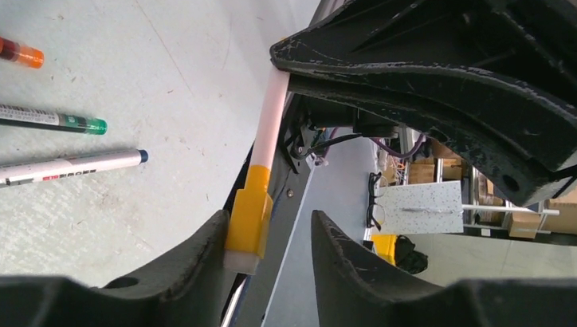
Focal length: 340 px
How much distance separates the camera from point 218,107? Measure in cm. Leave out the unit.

31.2

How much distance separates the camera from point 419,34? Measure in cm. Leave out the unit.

13.8

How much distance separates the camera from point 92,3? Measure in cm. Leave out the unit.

19.8

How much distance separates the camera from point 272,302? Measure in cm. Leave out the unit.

40.4

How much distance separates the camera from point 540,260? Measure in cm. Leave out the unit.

366.5

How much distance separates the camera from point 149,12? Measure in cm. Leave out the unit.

23.7

